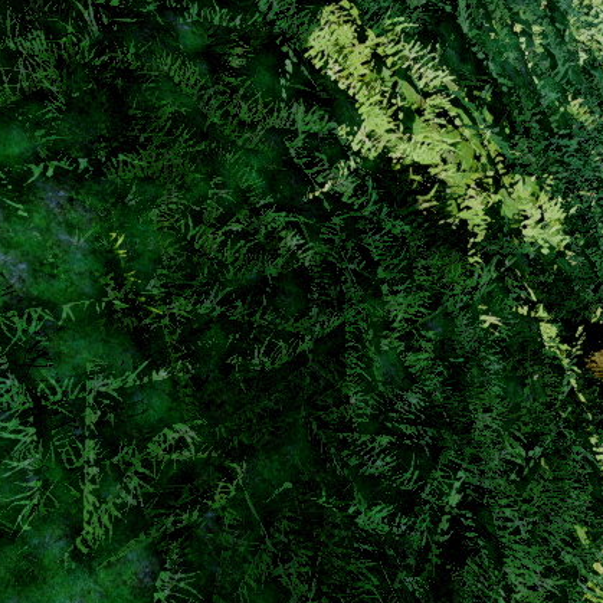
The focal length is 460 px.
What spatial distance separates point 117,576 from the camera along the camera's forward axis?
10.1ft

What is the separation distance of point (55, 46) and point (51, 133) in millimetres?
784

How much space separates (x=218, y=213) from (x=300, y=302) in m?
1.10

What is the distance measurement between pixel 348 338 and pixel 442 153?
2.99 m

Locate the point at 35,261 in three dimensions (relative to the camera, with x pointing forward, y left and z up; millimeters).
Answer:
(3072, 1844, 285)

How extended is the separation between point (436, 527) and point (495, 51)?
6.87 meters

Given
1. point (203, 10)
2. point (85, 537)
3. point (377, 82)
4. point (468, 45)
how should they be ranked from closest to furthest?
point (85, 537) → point (203, 10) → point (377, 82) → point (468, 45)

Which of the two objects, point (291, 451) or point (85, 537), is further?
point (291, 451)

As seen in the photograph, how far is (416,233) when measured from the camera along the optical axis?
5175 mm

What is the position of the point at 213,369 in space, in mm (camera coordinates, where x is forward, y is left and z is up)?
(3657, 694, -505)

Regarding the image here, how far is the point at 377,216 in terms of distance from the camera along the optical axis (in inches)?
191

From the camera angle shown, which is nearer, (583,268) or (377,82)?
(377,82)

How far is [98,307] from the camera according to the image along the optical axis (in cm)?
326

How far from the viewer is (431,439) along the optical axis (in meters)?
4.75

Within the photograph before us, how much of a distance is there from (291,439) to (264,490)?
1.39 feet

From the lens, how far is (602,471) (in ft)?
19.7

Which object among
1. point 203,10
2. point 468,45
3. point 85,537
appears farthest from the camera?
point 468,45

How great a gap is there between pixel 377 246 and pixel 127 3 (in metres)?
3.35

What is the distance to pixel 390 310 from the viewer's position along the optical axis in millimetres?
4701

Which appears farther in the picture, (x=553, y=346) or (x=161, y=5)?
(x=553, y=346)

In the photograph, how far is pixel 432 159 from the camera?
567cm

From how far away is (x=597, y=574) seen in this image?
5.55m

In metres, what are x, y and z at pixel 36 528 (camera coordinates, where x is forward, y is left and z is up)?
(2.89, 1.60, -1.34)
